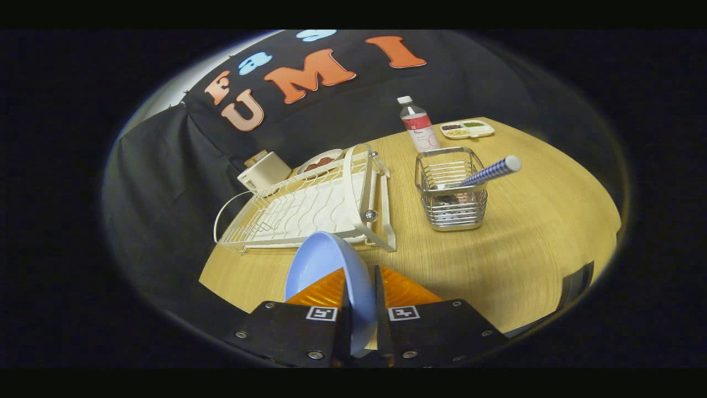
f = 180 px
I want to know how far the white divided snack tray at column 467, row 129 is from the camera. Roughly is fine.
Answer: roughly 44 cm
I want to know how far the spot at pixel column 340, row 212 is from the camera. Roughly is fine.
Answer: roughly 39 cm
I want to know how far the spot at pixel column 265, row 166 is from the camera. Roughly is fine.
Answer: roughly 63 cm
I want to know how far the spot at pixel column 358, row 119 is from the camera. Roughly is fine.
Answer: roughly 68 cm
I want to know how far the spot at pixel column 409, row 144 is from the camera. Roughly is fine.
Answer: roughly 52 cm
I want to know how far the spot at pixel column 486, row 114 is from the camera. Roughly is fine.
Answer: roughly 55 cm
